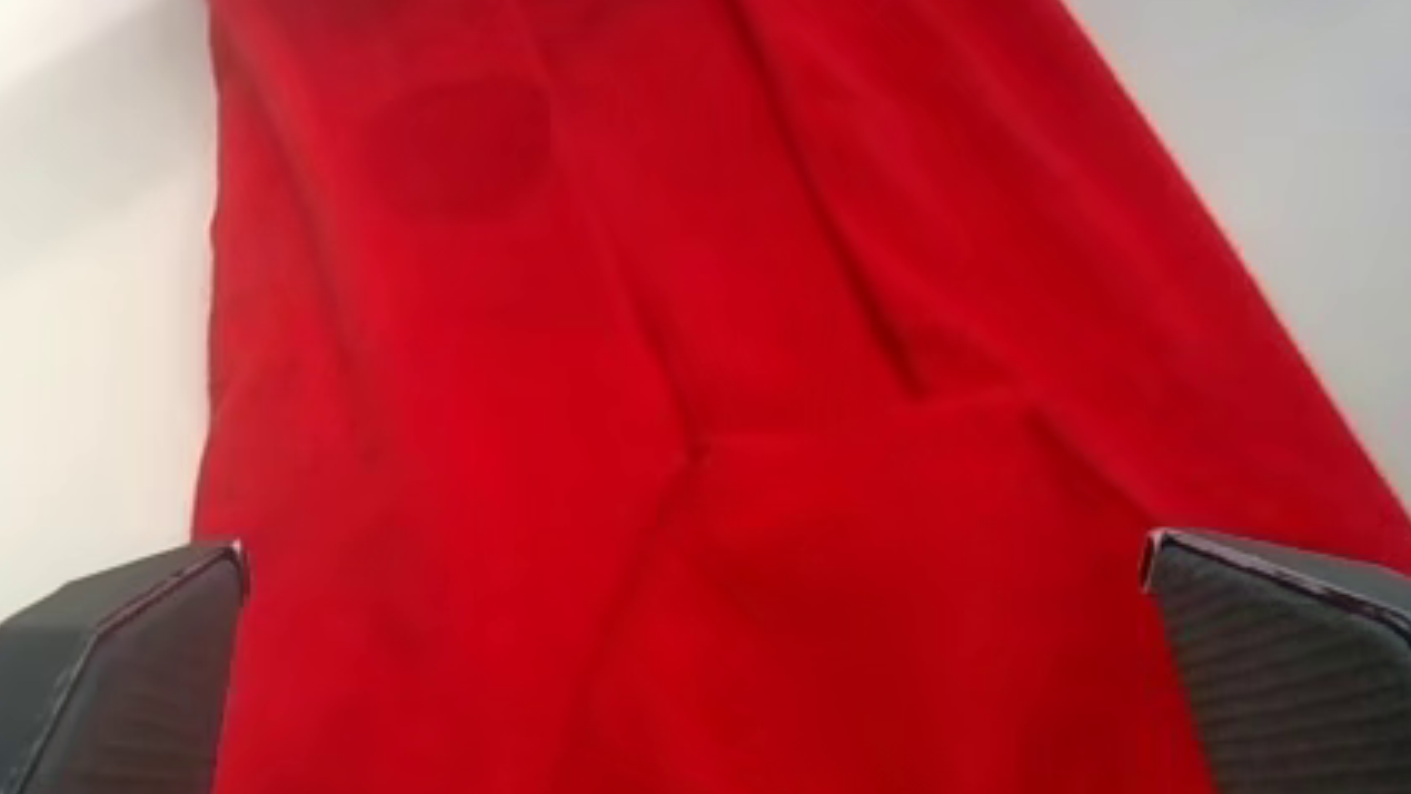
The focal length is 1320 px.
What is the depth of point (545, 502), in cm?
18.9
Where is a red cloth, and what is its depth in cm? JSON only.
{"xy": [732, 338], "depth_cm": 20.8}
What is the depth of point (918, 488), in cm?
18.3
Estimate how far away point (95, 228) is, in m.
0.252
